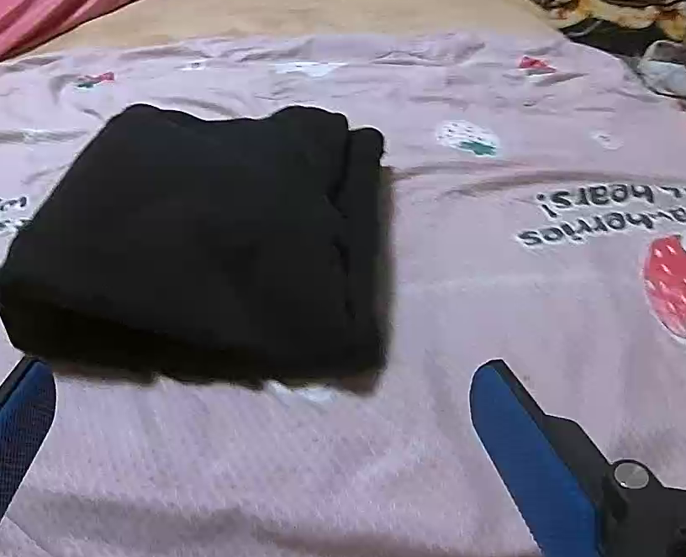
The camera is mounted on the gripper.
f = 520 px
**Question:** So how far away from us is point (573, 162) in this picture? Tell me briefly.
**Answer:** Around 41.3 centimetres.

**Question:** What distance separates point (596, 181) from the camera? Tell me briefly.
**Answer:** Roughly 38.0 centimetres.

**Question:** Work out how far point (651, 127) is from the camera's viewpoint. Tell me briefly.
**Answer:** About 47.5 centimetres from the camera.

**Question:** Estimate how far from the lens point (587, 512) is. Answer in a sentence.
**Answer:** It's 6.7 centimetres away.

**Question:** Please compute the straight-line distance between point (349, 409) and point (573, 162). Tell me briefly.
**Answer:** Around 31.6 centimetres.

